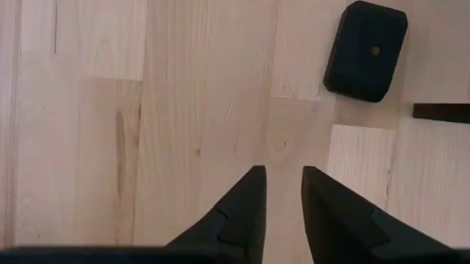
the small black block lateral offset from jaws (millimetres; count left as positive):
-62
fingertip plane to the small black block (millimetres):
116
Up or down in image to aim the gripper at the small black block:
up
